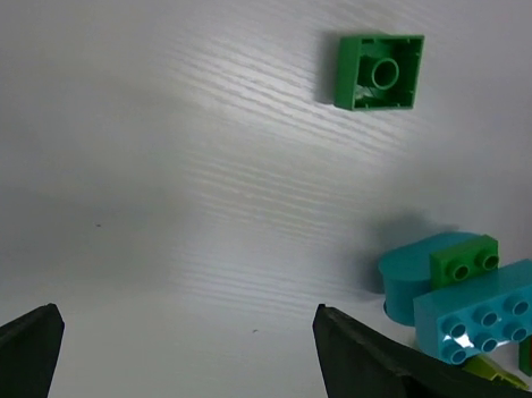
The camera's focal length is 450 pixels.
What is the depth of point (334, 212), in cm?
24.6
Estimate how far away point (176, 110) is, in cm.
21.0
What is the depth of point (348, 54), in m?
0.201
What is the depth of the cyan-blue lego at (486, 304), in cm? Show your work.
Real size ≈ 3.4 cm
Edge pixels: (477, 277), (500, 343)
Apparent size = sqrt((500 - 477)^2 + (343 - 277)^2) = 70 px
Depth = focal length * real size / apparent size = 450 * 3.4 / 70 = 21.9 cm
